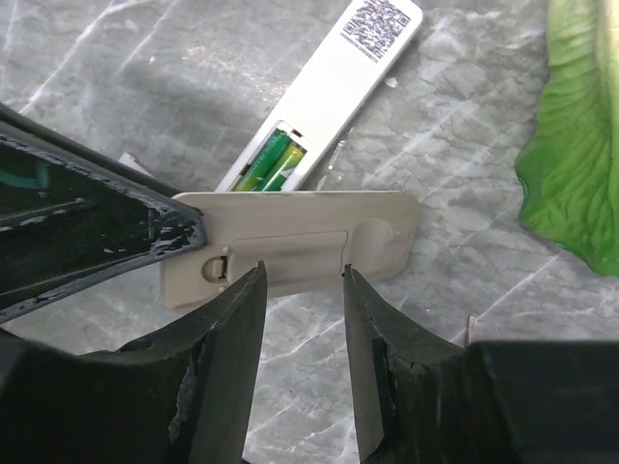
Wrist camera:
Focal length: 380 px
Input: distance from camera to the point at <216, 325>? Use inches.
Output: 3.5 in or so.
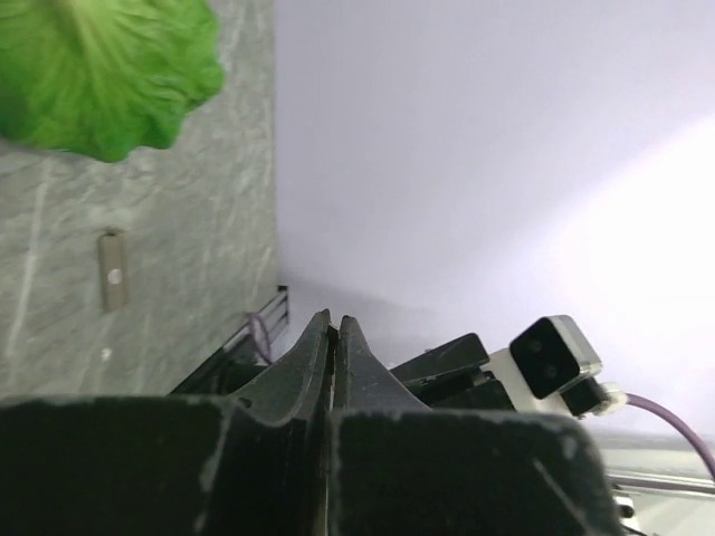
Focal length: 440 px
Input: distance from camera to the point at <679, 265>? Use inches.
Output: 27.1 in or so.
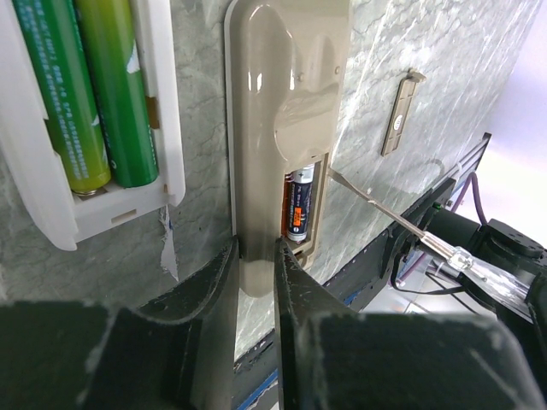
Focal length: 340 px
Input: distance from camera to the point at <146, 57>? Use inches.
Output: 2.8 in or so.
